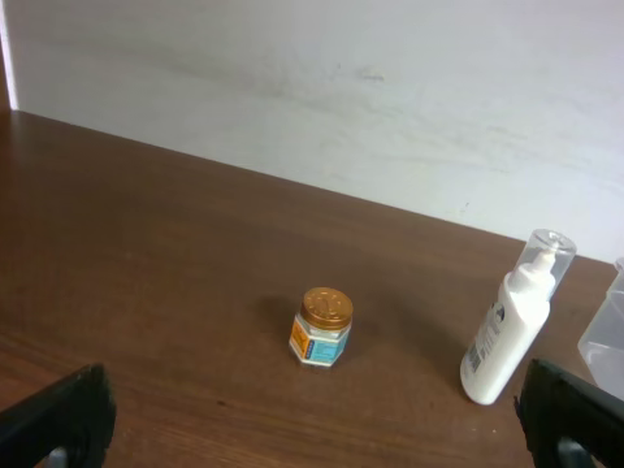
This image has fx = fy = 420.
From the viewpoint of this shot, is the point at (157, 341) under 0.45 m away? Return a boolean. True
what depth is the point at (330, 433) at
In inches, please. 10.9 in.
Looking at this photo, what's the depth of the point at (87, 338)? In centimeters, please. Estimated at 30.7 cm.
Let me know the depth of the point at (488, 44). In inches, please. It's roughly 20.0 in from the lens.
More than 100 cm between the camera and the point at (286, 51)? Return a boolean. False
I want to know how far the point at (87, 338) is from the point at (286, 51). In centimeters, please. Straight line: 42.3 cm.
